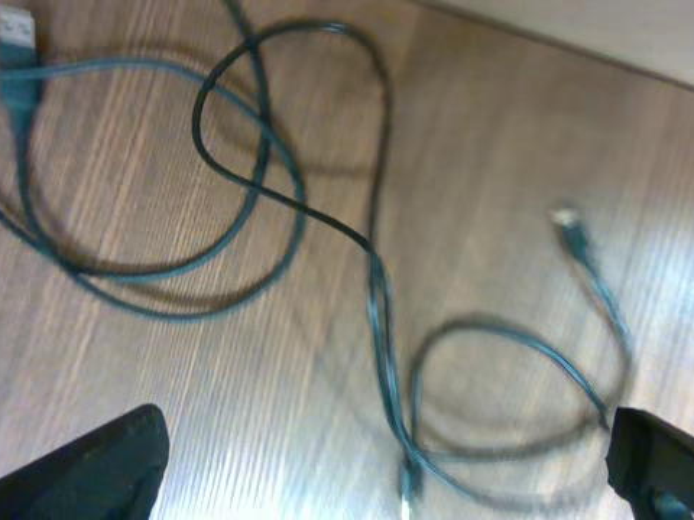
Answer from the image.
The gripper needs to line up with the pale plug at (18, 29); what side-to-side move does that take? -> 0.168 m left.
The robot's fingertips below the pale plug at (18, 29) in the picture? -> Yes.
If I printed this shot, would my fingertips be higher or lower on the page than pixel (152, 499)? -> Higher.
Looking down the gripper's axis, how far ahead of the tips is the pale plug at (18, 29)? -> 0.156 m.
